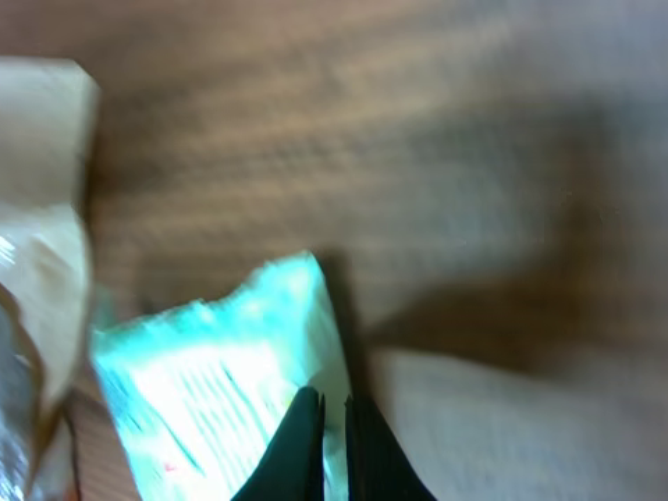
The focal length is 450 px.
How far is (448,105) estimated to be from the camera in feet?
0.322

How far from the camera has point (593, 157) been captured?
88 millimetres

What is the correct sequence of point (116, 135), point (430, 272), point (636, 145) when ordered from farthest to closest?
point (116, 135), point (430, 272), point (636, 145)

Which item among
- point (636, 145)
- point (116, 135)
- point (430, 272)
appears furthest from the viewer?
point (116, 135)

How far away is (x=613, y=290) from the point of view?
91 mm

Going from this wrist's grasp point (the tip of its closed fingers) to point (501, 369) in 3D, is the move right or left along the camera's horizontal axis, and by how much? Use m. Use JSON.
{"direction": "right", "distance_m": 0.036}

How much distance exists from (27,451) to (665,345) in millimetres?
194

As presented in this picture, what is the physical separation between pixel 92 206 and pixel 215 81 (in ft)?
0.207

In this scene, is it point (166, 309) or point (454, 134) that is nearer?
point (454, 134)

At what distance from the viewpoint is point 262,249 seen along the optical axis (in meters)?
0.125

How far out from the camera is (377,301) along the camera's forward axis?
0.371 feet

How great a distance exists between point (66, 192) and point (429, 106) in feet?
0.371

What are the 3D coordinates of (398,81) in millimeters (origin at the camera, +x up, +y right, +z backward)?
(38, 15, -102)

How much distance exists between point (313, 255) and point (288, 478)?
6.5cm

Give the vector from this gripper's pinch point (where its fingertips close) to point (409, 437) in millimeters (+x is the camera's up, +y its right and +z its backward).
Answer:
(-14, 17, -21)

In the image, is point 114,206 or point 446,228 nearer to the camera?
point 446,228

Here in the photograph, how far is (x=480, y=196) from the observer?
9.9 cm

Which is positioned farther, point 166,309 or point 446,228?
point 166,309

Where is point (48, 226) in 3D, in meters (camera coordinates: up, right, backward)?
(0.008, -0.090, -0.144)

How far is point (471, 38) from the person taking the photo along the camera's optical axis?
3.70 inches

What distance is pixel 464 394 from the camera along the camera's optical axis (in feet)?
0.354

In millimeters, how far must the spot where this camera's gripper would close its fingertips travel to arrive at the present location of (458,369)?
30

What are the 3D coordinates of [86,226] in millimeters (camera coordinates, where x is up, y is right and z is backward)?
(8, -82, -152)

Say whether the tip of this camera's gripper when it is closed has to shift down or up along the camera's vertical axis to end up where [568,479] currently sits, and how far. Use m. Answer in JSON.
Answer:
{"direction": "down", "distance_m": 0.018}

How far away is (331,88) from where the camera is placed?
109 mm

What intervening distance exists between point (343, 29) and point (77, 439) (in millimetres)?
174

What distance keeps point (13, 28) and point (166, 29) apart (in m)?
0.066
